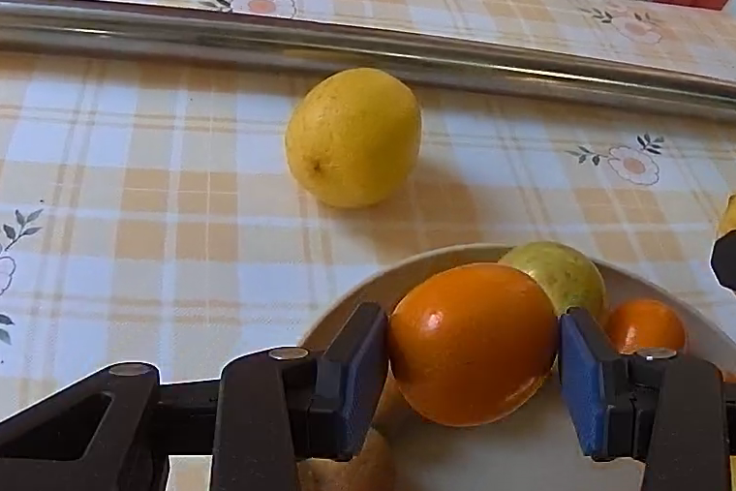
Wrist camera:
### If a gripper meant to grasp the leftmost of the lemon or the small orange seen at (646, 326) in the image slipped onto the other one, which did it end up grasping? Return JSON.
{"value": "the small orange"}

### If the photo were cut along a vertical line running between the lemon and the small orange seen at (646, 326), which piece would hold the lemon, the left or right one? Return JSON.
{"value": "left"}

